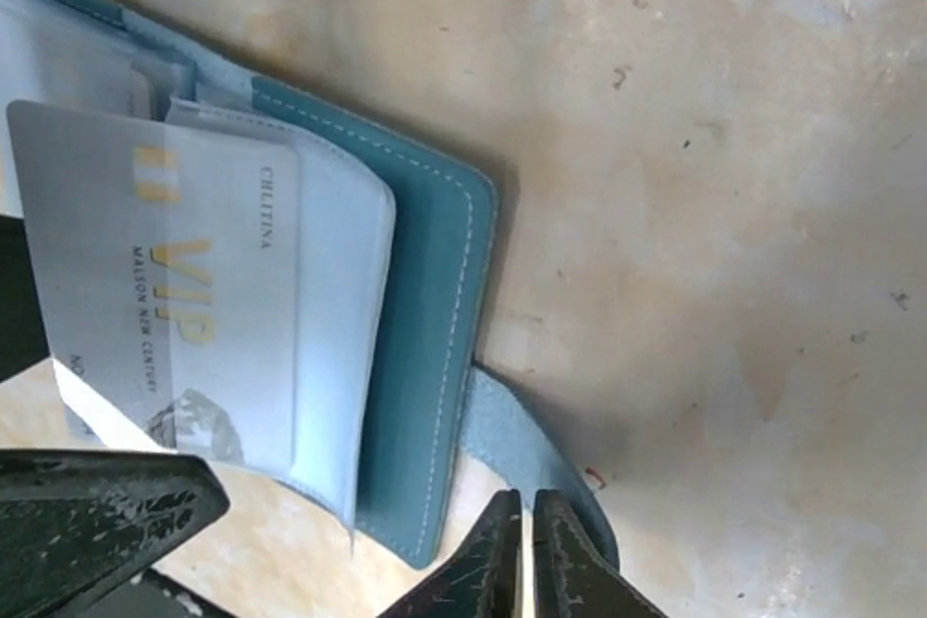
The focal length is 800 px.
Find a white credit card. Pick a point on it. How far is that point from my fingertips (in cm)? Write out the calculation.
Where the fingertips would meet: pixel (529, 503), depth: about 14.9 cm
White credit card: pixel (162, 205), depth: about 16.3 cm
Forward = object depth - fingertip depth = 16.3 - 14.9 = 1.4 cm
Right of the fingertips: about -7.6 cm
Down from the fingertips: about -5.9 cm
Straight-line distance = sqrt(forward^2 + right^2 + down^2) = sqrt(1.4^2 + (-7.6)^2 + (-5.9)^2) = 9.7 cm
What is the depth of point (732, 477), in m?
0.145
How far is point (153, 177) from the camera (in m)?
0.161
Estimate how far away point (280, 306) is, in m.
0.170
